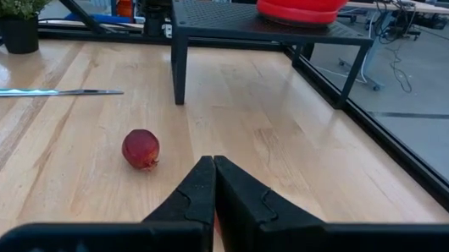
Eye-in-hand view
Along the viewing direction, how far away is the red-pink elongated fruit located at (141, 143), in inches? 13.0 inches.
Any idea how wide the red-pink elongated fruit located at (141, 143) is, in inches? 1.8 inches.
